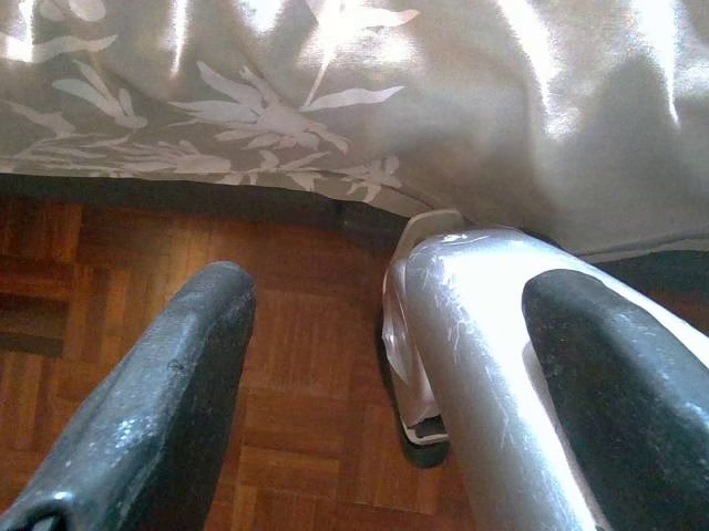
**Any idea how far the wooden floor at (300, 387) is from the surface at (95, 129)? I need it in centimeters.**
43.8

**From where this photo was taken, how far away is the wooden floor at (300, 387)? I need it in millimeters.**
600

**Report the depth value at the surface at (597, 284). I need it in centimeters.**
8.7

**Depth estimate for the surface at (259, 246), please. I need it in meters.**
0.601

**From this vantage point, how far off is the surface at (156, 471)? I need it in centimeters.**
5.5

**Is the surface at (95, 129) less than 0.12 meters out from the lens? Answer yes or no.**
No.

